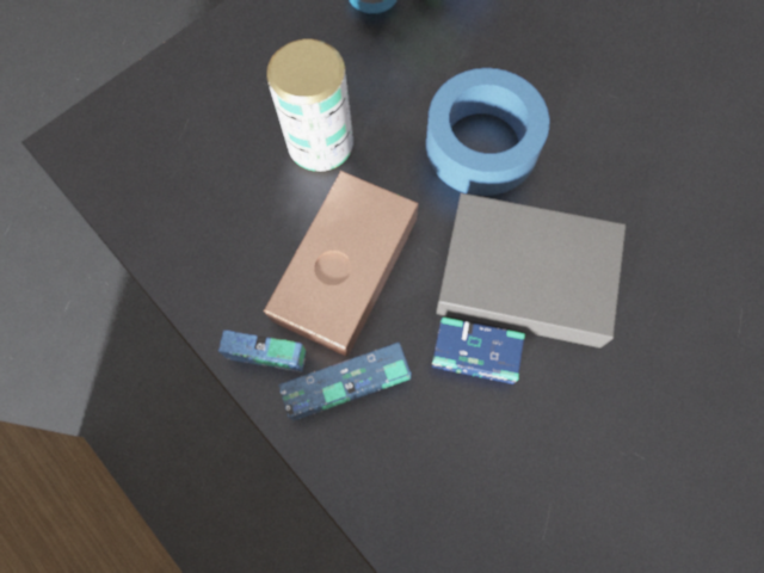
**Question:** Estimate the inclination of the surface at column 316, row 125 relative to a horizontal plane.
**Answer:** 90 deg

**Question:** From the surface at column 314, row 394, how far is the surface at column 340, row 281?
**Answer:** 10.4 centimetres

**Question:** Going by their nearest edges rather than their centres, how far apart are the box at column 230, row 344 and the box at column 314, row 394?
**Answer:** 1.0 centimetres

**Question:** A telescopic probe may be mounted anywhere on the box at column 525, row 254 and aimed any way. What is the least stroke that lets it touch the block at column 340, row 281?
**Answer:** 3.7 centimetres

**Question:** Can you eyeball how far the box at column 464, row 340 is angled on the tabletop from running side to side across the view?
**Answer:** 12 deg

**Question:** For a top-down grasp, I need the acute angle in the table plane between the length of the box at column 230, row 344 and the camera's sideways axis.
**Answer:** 10 deg

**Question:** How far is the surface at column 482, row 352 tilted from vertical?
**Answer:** 90 deg

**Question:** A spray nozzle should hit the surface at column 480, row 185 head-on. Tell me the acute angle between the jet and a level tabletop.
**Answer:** 0 deg

